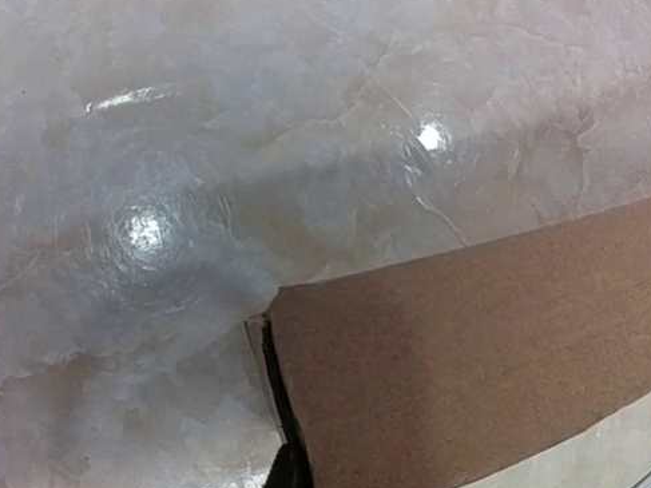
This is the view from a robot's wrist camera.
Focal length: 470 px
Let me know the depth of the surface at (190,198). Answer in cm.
Close to 18.6 centimetres.

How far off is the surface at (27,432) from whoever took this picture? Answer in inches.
That's 6.3 inches.

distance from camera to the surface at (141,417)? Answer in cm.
The surface at (141,417) sits about 17.1 centimetres away.

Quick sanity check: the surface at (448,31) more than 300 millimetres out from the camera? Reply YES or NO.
NO

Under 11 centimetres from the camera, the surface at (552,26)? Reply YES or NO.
NO

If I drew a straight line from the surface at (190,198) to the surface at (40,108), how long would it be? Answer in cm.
Roughly 8.2 centimetres.

